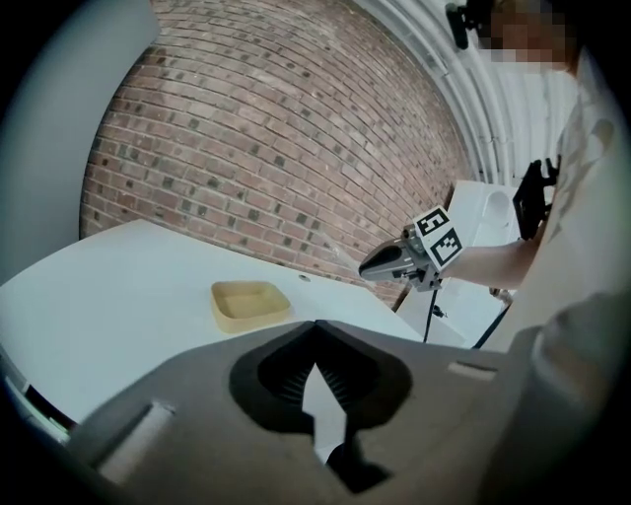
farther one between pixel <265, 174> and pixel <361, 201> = pixel <361, 201>
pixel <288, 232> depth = 64 cm
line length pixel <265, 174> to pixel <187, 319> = 53 cm
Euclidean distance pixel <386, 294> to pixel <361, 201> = 82 cm
